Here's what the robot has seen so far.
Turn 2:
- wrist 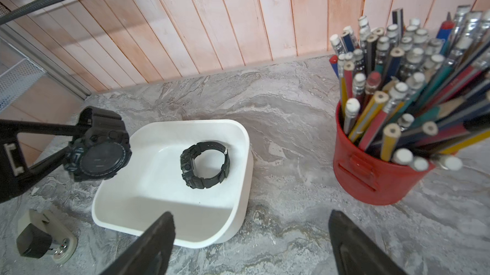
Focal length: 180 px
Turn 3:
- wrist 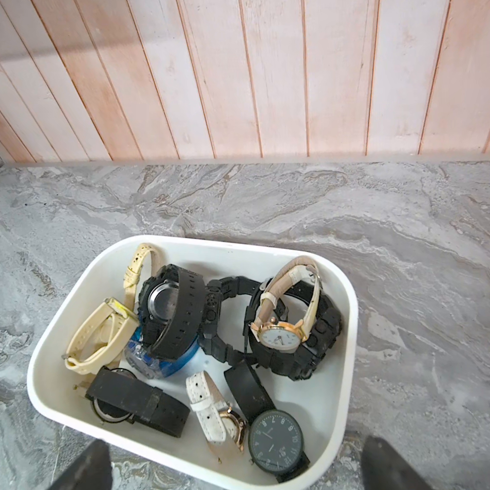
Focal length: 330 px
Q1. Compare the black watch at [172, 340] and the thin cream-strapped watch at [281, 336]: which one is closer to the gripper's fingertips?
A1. the thin cream-strapped watch

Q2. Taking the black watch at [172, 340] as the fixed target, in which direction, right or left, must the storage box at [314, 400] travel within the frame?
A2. left

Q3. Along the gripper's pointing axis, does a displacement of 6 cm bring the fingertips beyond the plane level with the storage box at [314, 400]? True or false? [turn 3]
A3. false

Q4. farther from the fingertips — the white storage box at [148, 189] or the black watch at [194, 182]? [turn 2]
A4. the white storage box

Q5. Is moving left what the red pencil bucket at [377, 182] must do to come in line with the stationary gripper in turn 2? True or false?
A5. true

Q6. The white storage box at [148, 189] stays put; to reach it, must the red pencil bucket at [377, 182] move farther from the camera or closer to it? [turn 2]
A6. farther

